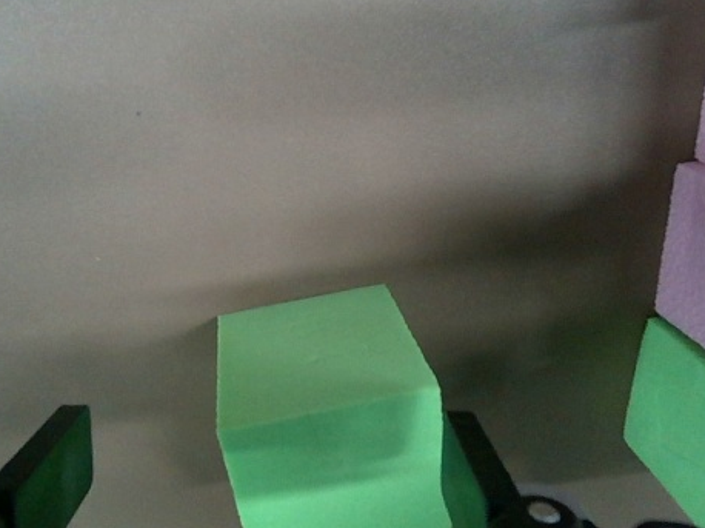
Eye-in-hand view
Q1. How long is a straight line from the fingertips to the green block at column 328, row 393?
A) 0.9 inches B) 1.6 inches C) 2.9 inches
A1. A) 0.9 inches

